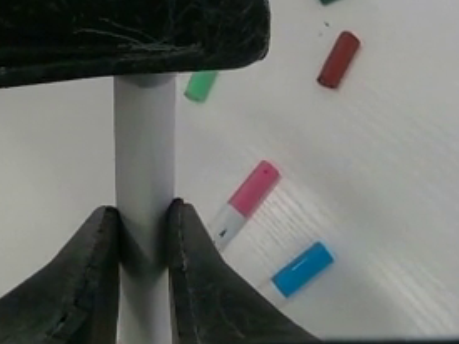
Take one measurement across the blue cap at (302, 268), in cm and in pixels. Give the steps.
Actual span: about 3.0 cm
Opposite edges: (277, 289), (327, 249)
Span in pixels = sqrt((327 - 277)^2 + (289 - 249)^2) = 64 px
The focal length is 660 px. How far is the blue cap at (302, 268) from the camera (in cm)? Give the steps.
Depth = focal length * actual span / span in pixels = 660 * 3.0 / 64 = 30.9 cm
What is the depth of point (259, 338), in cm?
7.6
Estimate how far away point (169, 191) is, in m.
0.14
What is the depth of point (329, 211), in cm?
32.6
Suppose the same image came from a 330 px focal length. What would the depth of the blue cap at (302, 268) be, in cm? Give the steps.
Depth = focal length * actual span / span in pixels = 330 * 3.0 / 64 = 15.5 cm
